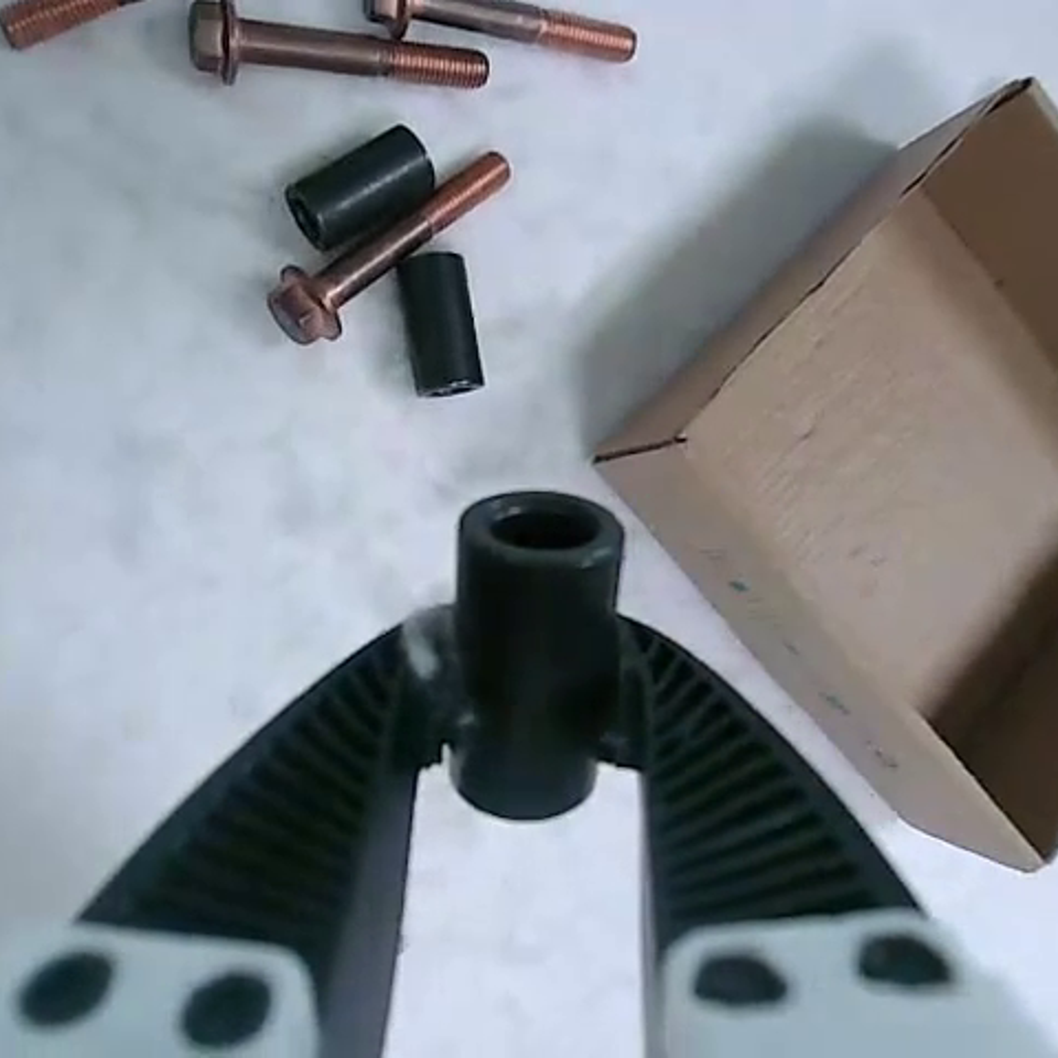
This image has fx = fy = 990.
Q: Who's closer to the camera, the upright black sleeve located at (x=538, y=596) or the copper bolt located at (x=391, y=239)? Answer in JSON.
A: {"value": "upright black sleeve"}
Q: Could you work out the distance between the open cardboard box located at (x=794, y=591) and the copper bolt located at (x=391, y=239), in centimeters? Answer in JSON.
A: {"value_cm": 12.9}
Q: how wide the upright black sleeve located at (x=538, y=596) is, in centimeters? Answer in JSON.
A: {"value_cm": 2.0}
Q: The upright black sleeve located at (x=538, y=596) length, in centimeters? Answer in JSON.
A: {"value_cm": 4.1}
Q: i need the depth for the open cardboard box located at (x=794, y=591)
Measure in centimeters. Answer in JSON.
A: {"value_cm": 23.1}
